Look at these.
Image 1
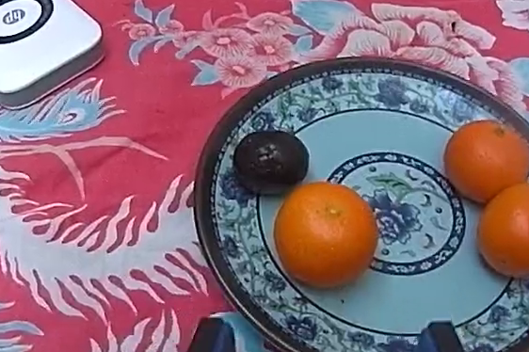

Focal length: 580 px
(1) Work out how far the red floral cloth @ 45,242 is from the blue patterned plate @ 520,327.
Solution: 17.4 centimeters.
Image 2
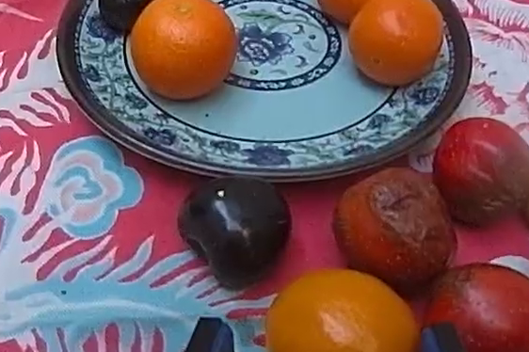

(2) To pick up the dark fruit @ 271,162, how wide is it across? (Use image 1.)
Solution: 2.8 centimeters.
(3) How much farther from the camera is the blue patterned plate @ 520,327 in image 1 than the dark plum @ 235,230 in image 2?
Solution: 4.9 centimeters.
